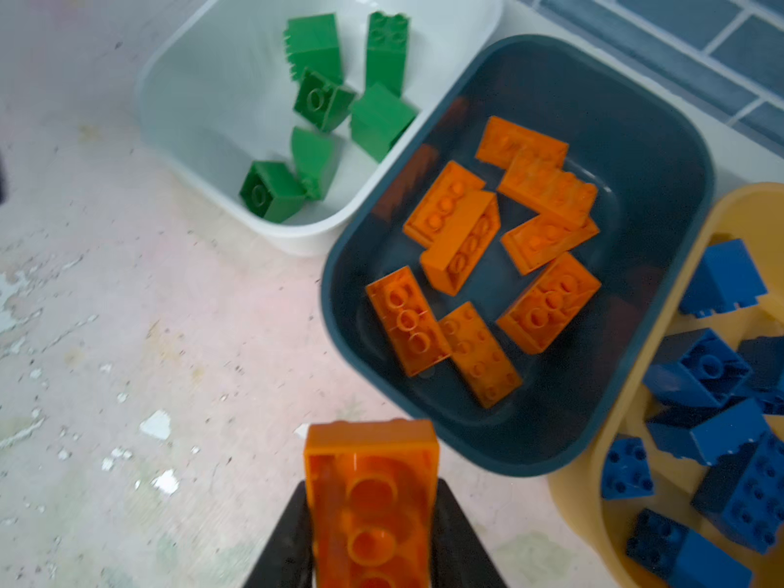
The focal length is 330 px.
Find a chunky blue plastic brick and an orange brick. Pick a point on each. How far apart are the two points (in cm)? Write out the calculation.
Chunky blue plastic brick: at (694, 374), depth ≈ 20.2 cm
Orange brick: at (563, 288), depth ≈ 23.4 cm
Gap across the image ≈ 8.0 cm
Depth gap = 23.4 − 20.2 = 3.2 cm
Straight-line distance = √(gap across the image² + depth gap²) = √(8.0² + 3.2²) = 8.6 cm
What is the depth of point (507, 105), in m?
0.259
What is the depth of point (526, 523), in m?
0.220
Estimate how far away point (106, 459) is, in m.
0.222
